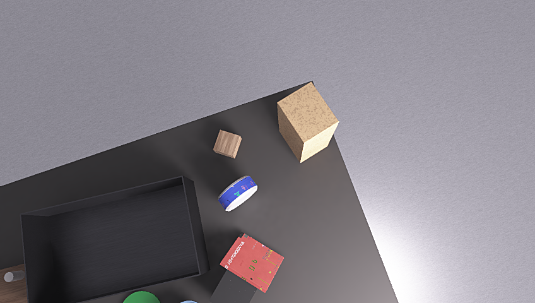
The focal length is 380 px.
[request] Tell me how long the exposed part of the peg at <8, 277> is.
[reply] ~1.4 inches
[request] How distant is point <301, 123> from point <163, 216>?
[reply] ~15.6 inches
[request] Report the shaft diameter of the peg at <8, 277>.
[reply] ~0.8 inches
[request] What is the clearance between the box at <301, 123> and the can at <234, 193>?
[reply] ~4.3 inches
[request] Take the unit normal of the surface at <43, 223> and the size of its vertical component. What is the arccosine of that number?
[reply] ~90 degrees
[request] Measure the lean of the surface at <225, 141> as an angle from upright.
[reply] ~90 degrees
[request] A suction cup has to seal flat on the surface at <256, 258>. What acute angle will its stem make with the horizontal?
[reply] ~49 degrees
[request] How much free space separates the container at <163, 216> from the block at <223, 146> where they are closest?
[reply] ~3.2 inches
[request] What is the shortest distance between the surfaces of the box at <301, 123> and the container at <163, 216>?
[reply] ~9.0 inches
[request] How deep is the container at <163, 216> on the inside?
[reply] ~3.6 inches
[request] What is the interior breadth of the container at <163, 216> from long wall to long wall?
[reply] ~7.6 inches
